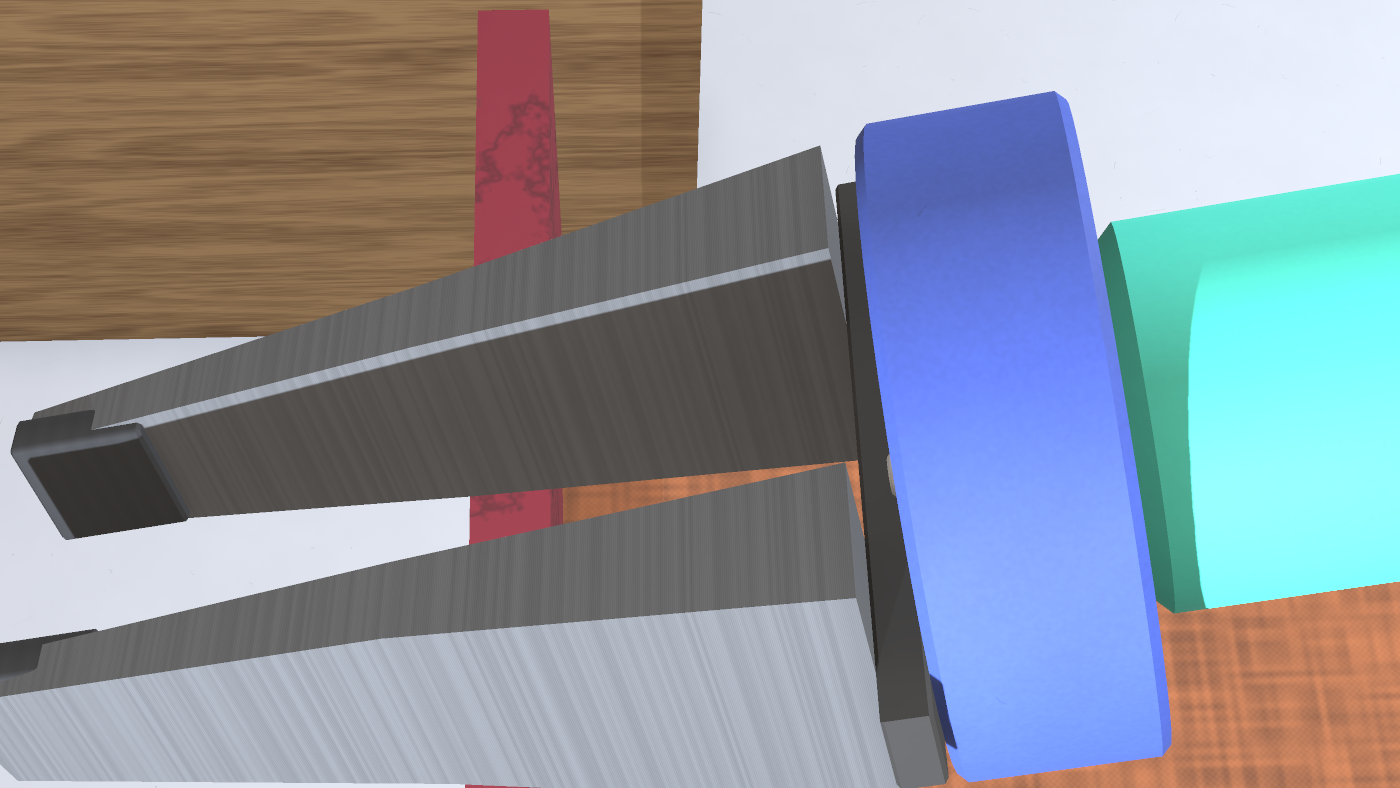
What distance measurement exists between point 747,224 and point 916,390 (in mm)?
55

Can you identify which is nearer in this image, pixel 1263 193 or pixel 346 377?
pixel 346 377

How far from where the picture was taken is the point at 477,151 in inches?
25.43

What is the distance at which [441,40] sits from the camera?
4.700 ft

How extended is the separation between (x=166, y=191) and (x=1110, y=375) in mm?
1368

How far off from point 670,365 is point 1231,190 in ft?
5.093

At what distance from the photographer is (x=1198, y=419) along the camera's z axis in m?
0.269

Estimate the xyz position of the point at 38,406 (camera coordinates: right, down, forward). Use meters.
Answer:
(-0.470, 0.009, 1.688)

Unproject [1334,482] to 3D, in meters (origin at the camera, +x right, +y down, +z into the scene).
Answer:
(0.072, 0.010, 0.269)

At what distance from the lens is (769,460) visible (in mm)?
325

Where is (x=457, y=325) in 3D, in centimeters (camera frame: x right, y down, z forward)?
(-3.1, -0.9, 30.8)

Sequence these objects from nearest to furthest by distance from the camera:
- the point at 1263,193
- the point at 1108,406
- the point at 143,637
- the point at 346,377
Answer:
the point at 1108,406, the point at 143,637, the point at 346,377, the point at 1263,193

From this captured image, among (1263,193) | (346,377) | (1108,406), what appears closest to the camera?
(1108,406)

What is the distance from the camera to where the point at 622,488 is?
71.6 cm

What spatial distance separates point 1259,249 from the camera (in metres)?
0.275

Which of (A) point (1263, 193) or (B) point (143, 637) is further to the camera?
(A) point (1263, 193)

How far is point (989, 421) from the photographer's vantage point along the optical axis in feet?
0.837

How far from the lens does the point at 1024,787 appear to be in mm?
671

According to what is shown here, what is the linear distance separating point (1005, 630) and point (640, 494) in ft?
1.503

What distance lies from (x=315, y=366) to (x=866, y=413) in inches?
2.90

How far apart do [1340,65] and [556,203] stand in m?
1.291

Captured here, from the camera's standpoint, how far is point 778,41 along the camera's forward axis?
1.866 m
